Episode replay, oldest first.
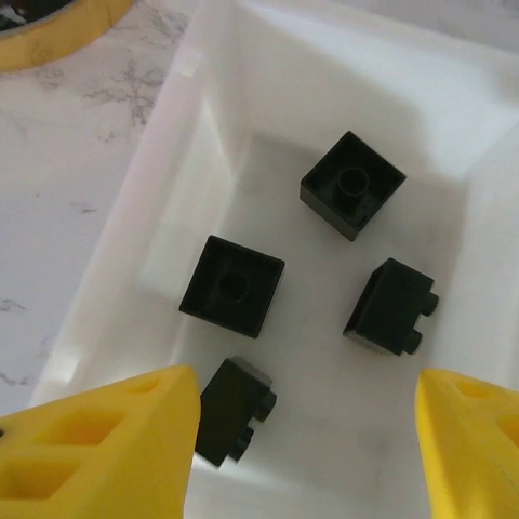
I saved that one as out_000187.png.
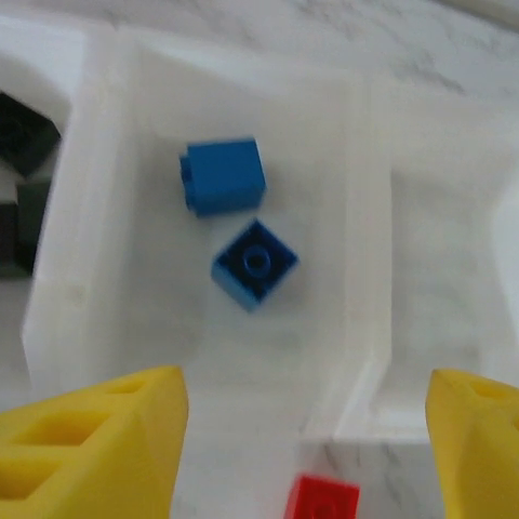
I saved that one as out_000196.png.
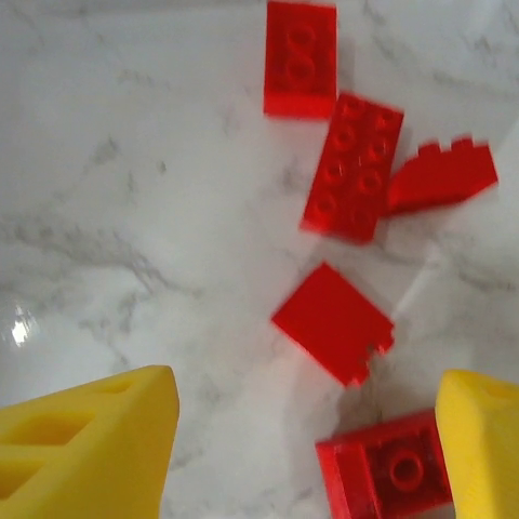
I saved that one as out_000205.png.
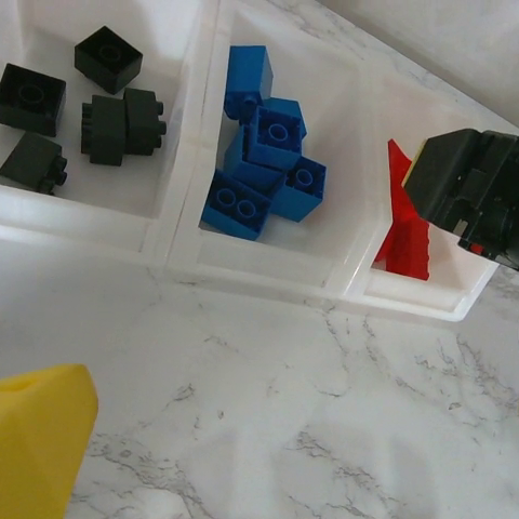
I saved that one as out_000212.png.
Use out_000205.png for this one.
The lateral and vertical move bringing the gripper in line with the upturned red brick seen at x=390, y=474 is 1.3 inches to the right and 3.2 inches down.
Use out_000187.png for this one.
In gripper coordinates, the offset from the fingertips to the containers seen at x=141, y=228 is 1.8 inches to the left, 0.9 inches up and 1.4 inches forward.
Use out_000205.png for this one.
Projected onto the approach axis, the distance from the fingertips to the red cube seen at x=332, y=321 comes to 2.4 inches.
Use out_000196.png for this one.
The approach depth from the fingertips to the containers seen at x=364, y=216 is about 4.3 inches.
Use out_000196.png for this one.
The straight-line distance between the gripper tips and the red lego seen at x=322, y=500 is 5.8 inches.
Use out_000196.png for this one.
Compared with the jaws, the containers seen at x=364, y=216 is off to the right.
